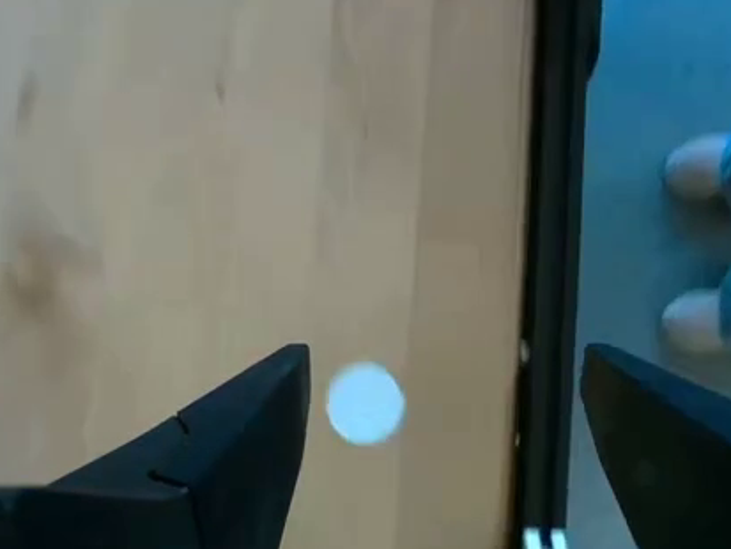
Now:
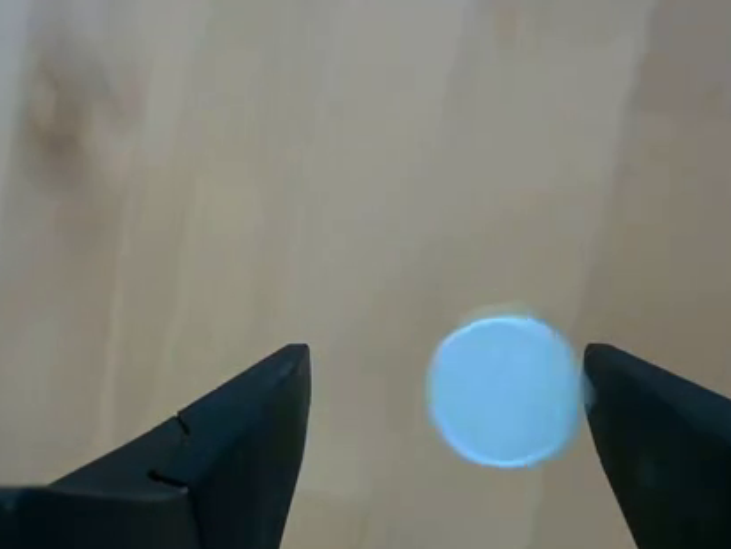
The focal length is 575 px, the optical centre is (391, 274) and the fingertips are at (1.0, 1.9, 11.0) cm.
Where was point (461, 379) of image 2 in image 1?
[345, 403]
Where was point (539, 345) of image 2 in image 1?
[385, 384]
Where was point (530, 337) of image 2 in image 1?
[380, 380]
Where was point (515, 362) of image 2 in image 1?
[373, 393]
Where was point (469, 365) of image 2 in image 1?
[349, 395]
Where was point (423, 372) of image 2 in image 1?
[322, 402]
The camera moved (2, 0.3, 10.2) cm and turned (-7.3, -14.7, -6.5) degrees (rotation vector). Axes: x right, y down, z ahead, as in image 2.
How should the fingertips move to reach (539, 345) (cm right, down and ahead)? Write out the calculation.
Match in image 1: (385, 384)
Lens distortion: small
Without the rotation = (385, 384) rotated by (7.3, 14.7, 6.5) degrees = (526, 318)
Shift in y = 318 - 345 = -27 px
Pixels from centre = 318 - 274 = 44 px
Depth = (focal length * move down - pixels from centre * move ahead) / shift = (575 * 0.3 - 44 * 10.2) / (-27) = (172.5 - 448.8) / (-27) = -276.3 / (-27) = 10.2 cm
Right of the camera = (x - centre x) * depth / focal length = (539 - 391) * 10.2 / 575 = 2.6 cm
Down from the camera = (y - centre y) * depth / focal length = (345 - 274) * 10.2 / 575 = 1.3 cm
Offset = (right, down, depth) - fingertips = (2.6, 1.3, 10.2) - (1.0, 1.9, 11.0) = (1.6, -0.6, -0.8) cm
Between the fingers? yes
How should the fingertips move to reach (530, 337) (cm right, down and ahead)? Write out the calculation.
Match in image 1: (380, 380)
Lens distortion: small
Without the rotation = (380, 380) rotated by (7.3, 14.7, 6.5) degrees = (521, 314)
Shift in y = 314 - 337 = -23 px
Pixels from centre = 314 - 274 = 40 px
Depth = (focal length * move down - pixels from centre * move ahead) / shift = (575 * 0.3 - 40 * 10.2) / (-23) = (172.5 - 408) / (-23) = -235.5 / (-23) = 10.2 cm
Right of the camera = (x - centre x) * depth / focal length = (530 - 391) * 10.2 / 575 = 2.5 cm
Down from the camera = (y - centre y) * depth / focal length = (337 - 274) * 10.2 / 575 = 1.1 cm
Offset = (right, down, depth) - fingertips = (2.5, 1.1, 10.2) - (1.0, 1.9, 11.0) = (1.5, -0.8, -0.8) cm
Between the fingers? yes
